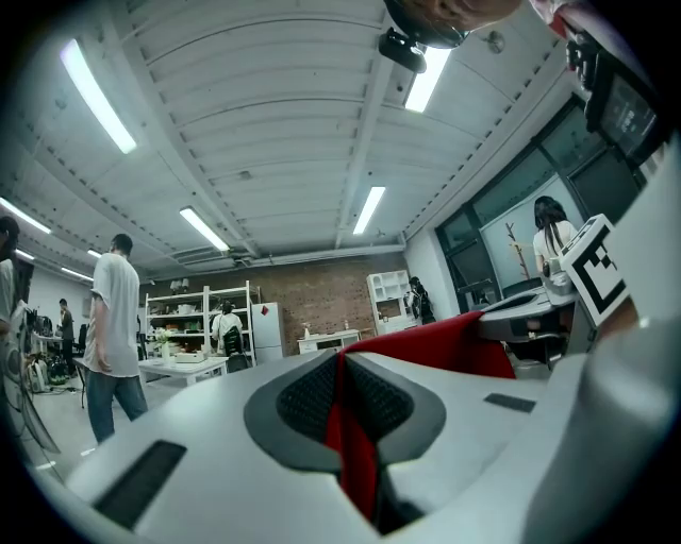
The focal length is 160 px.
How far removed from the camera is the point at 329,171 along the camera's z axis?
81.11 inches

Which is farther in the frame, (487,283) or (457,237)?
(457,237)

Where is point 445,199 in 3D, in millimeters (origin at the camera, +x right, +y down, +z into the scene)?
(2084, -1375, 2668)

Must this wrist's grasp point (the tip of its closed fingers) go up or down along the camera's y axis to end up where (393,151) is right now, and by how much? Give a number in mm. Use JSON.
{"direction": "up", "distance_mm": 1657}

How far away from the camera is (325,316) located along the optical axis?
147.85 inches

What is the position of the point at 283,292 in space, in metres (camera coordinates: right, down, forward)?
(-1.338, 0.572, 3.767)

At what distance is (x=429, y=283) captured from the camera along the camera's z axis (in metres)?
3.584

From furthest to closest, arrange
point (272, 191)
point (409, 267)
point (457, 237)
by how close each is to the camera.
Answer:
point (409, 267) > point (457, 237) > point (272, 191)

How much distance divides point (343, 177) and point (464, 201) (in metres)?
2.491

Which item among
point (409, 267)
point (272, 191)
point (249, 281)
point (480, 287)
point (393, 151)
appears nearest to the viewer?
point (393, 151)

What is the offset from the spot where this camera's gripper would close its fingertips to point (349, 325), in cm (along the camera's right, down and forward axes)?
(25.3, 131.9, 366.0)

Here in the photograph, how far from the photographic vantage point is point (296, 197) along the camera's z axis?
2.419 m

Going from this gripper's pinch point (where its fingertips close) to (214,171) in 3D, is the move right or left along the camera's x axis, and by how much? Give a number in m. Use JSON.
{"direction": "left", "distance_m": 1.614}

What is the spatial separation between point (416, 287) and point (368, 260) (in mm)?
1422

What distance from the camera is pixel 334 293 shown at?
3.938 m

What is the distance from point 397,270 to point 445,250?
1385mm

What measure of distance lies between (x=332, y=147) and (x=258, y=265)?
3047 mm

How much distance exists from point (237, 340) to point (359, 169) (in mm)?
2996

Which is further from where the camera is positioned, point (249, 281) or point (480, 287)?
point (249, 281)

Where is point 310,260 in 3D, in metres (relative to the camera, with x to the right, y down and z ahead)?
(-0.717, -0.212, 3.990)

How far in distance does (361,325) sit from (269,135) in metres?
3.978

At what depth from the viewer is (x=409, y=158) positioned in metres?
1.961

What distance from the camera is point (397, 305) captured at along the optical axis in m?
3.953

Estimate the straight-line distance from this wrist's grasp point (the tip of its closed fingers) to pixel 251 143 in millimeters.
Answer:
2213

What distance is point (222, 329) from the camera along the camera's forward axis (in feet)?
6.698

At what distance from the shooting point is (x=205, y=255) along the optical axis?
3045mm

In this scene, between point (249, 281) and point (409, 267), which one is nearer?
point (249, 281)
